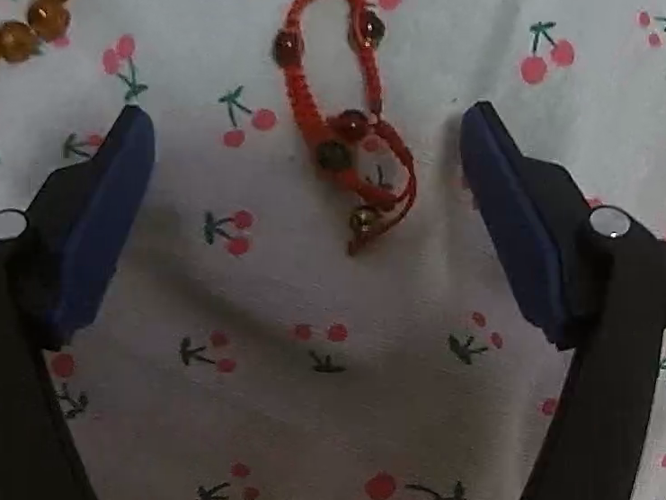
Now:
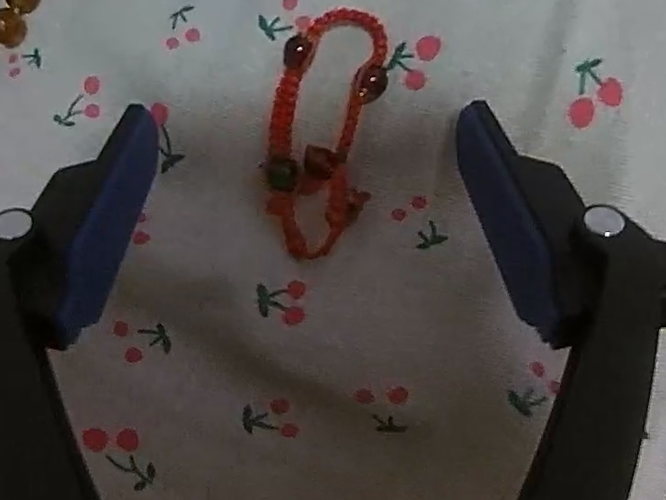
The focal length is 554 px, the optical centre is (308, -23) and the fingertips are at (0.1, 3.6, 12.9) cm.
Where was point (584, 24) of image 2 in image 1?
out of view
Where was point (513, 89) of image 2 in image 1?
[468, 40]
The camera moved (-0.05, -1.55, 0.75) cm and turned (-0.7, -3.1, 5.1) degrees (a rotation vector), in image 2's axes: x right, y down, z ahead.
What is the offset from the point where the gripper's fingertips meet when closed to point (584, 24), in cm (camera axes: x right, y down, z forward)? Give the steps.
In image 1: out of view, so can't triangulate
Depth ≈ 12.4 cm
Right of the camera ≈ 6.8 cm
Down from the camera ≈ 1.2 cm
From the fingertips = (right, down, depth) - fingertips = (6.8, 1.2, 12.4) - (0.1, 3.6, 12.9) = (6.7, -2.4, -0.5) cm
Between the fingers? no
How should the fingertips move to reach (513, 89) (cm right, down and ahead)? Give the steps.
In image 1: (468, 40)
Lens distortion: noticeable, but triangulation still works here
Without the rotation = (468, 40) rotated by (0.7, 3.1, -5.1) degrees = (506, 18)
Parallax in y = 18 - 89 = -71 px
Pixels from centre = 18 - (-23) = 41 px
Depth = (focal length * move down - pixels from centre * move ahead) / parallax = (554 * (-1.55) - 41 * 0.75) / (-71) = (-858.7 - 30.75) / (-71) = -889.45 / (-71) = 12.5 cm
Right of the camera ≈ 4.9 cm
Down from the camera ≈ 2.7 cm
From the fingertips = (right, down, depth) - fingertips = (4.9, 2.7, 12.5) - (0.1, 3.6, 12.9) = (4.8, -0.9, -0.4) cm
Between the fingers? maybe
